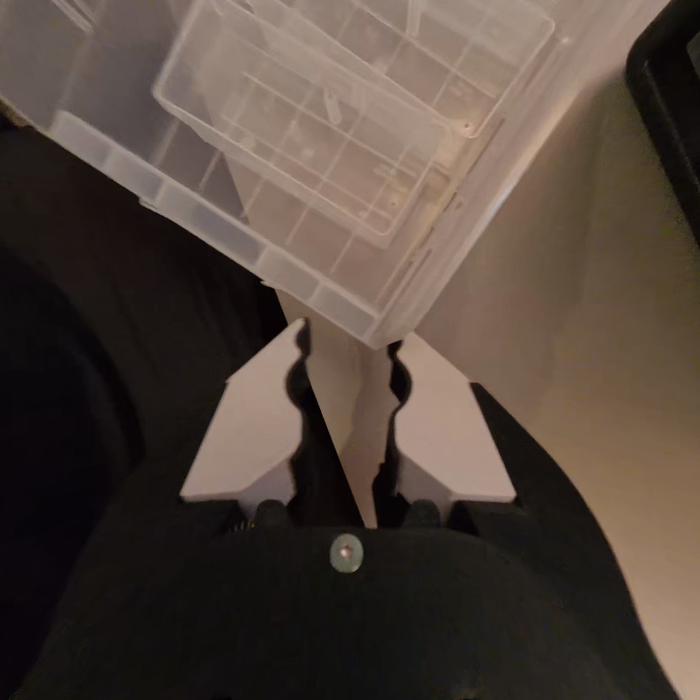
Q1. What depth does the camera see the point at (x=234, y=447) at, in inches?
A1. 2.8 inches

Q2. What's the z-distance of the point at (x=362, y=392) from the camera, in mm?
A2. 196 millimeters

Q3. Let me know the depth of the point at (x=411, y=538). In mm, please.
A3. 51 millimeters

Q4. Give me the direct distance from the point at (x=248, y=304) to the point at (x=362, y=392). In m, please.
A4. 0.098 meters

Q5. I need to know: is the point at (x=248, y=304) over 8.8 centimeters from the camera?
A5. yep

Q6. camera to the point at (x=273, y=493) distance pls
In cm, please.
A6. 6.7 centimeters

